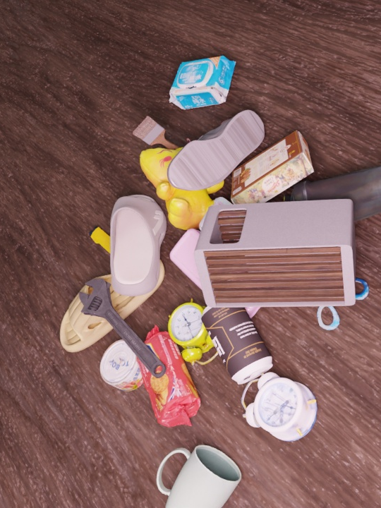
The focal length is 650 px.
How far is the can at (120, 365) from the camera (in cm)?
116.1
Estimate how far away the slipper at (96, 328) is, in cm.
123.9
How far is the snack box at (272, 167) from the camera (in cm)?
114.0
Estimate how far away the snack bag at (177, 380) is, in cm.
108.5
